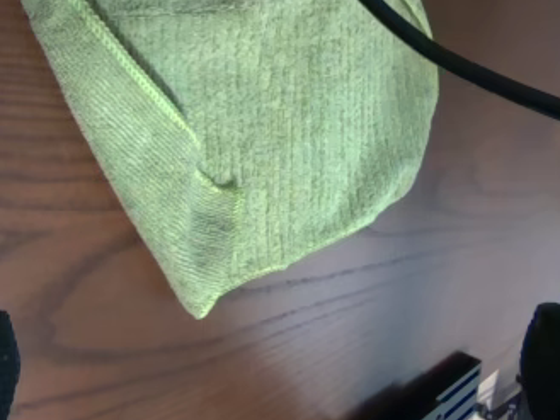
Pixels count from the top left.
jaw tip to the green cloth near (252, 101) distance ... 20.6 centimetres
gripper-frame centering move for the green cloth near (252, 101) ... left: 0.4 centimetres / down: 4.0 centimetres
